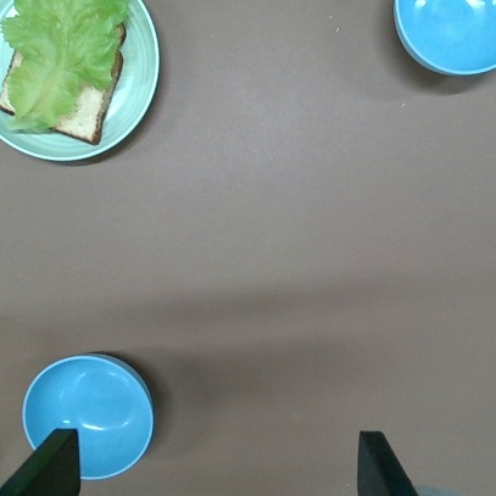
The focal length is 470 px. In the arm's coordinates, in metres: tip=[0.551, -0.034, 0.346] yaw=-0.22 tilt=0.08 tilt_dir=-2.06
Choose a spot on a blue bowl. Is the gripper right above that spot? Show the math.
Blue bowl: pixel (94, 394)
Where the gripper would land: (248, 266)
Offset right in the image ≈ -0.175 m
Offset up in the image ≈ -0.140 m
Image right, in the arm's axes = (cos(yaw), sin(yaw)) = (cos(-0.22), sin(-0.22)) = (0.976, -0.218)
Image up, in the arm's axes = (-sin(yaw), cos(yaw)) = (0.218, 0.976)
Move = offset right × image right + offset up × image up = -0.175 × (0.976, -0.218) + (-0.140) × (0.218, 0.976) = (-0.201, -0.098) m
New position = tip + move = (0.551, -0.034) + (-0.201, -0.098) = (0.350, -0.132) m
Length of the move = √((-0.201)² + (-0.098)²) = 0.224 m
Lined up (within 0.02 m)? 0.224 ≥ 0.02, so no
